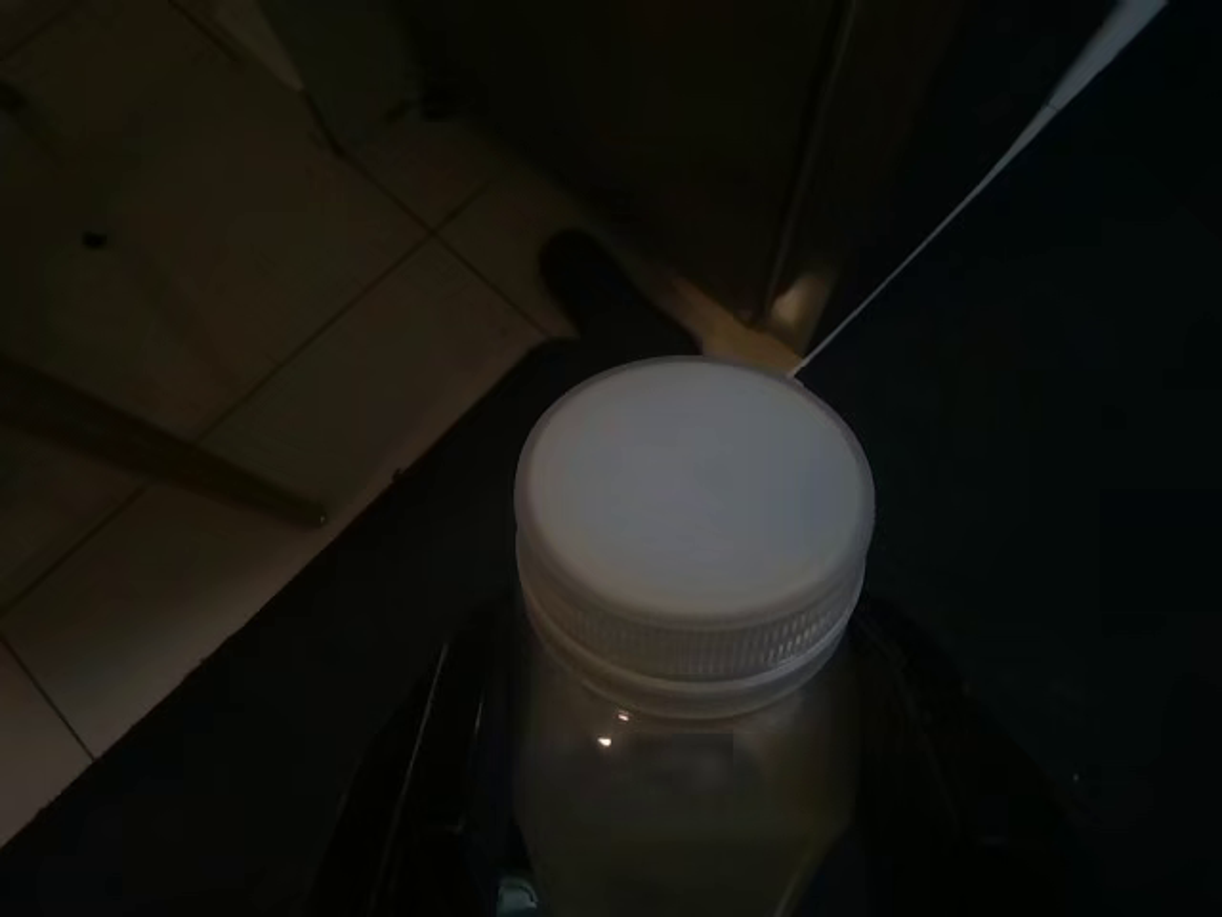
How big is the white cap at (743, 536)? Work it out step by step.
Physical size: about 3.5 cm
Endpoints: (518, 536), (869, 536)
Size in the image = 869 - 518 = 351 px
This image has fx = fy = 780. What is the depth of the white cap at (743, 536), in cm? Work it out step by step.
Distance from the camera = focal length * physical size / size in the image = 780 * 3.5 / 351 = 7.8 cm
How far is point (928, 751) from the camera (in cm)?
7.2
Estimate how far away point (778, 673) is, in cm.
7.5
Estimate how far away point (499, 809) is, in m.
0.079
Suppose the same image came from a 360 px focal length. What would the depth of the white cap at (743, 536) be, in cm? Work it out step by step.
Distance from the camera = focal length * physical size / size in the image = 360 * 3.5 / 351 = 3.6 cm
